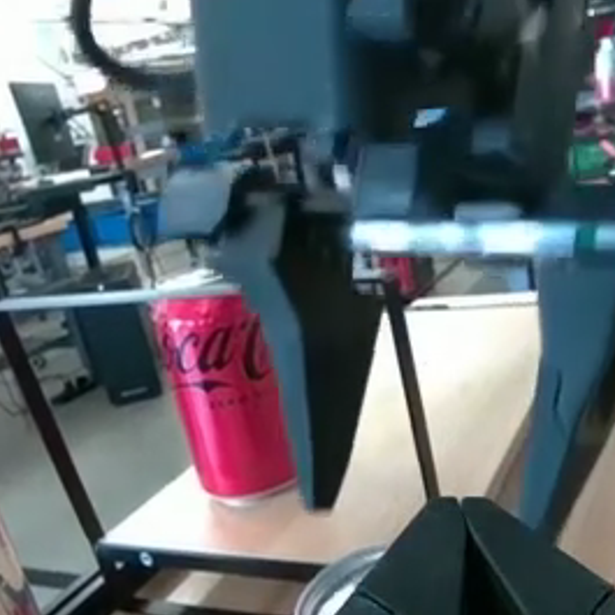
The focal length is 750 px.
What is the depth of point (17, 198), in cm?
353.0
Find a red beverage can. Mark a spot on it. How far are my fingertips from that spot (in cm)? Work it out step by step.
Where the fingertips would meet: at (464, 534), depth: about 11.0 cm
Red beverage can: at (212, 342), depth: about 37.6 cm
Forward = object depth - fingertip depth = 37.6 - 11.0 = 26.6 cm
Right of the fingertips: about -10.1 cm
Down from the fingertips: about -5.0 cm
Distance = sqrt(forward^2 + right^2 + down^2) = sqrt(26.6^2 + (-10.1)^2 + (-5.0)^2) = 28.9 cm
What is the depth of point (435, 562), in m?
0.08
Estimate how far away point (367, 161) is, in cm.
18.6
